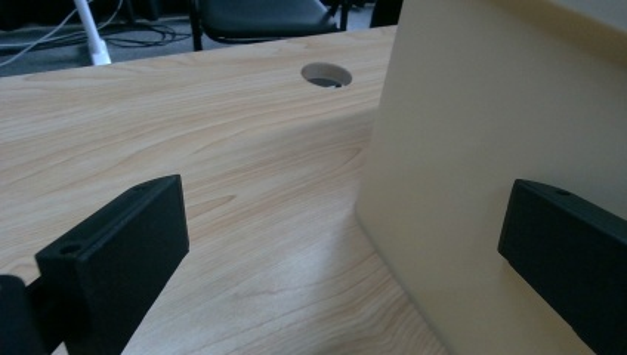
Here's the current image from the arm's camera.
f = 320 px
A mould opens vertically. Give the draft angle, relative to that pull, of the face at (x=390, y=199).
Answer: 4°.
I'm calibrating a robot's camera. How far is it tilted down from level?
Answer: 45°.
